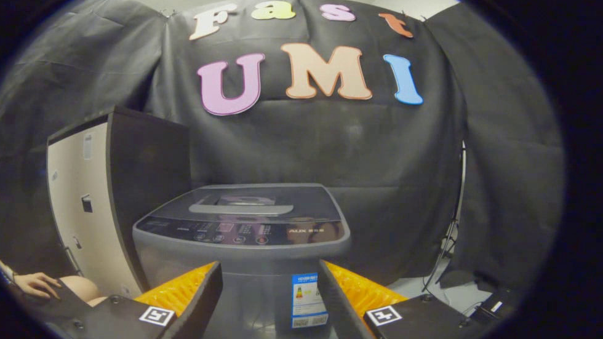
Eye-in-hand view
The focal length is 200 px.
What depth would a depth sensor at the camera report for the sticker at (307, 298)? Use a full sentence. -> In this image, the depth of the sticker at (307, 298) is roughly 229 millimetres.
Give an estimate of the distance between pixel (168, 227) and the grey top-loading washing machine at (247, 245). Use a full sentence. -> Pixel (168, 227) and the grey top-loading washing machine at (247, 245) sit about 152 millimetres from each other.
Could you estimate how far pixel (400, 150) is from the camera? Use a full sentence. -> The distance from the camera to pixel (400, 150) is 717 millimetres.
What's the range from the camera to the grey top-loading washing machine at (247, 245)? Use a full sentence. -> Seen from the camera, the grey top-loading washing machine at (247, 245) lies at a depth of 234 millimetres.
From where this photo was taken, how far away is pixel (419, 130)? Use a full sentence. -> Pixel (419, 130) is at a depth of 713 millimetres.
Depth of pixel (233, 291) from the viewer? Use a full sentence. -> Along the camera's viewing axis, pixel (233, 291) is 223 millimetres out.
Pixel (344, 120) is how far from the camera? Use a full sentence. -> Looking through the camera, pixel (344, 120) is about 704 millimetres away.
